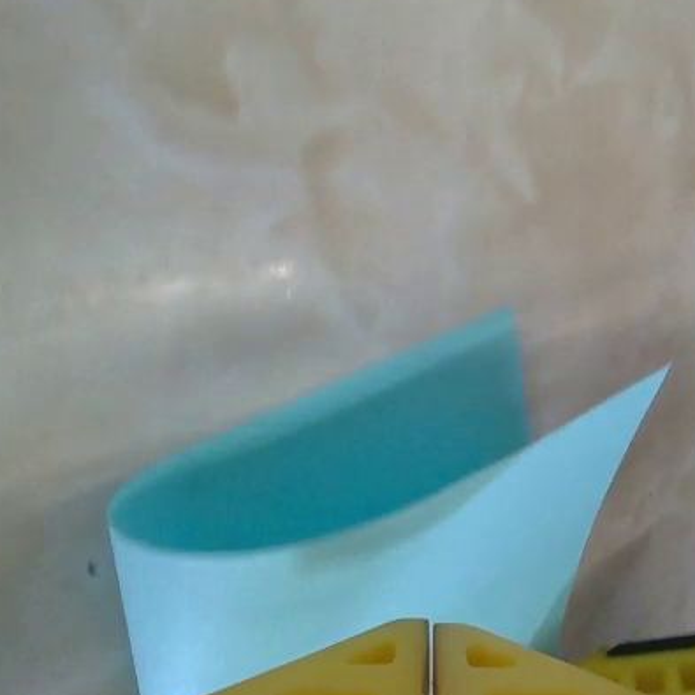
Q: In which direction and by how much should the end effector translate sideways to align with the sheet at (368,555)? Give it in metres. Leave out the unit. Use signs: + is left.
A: 0.012
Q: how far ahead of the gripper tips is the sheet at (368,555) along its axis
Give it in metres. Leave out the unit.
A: 0.034
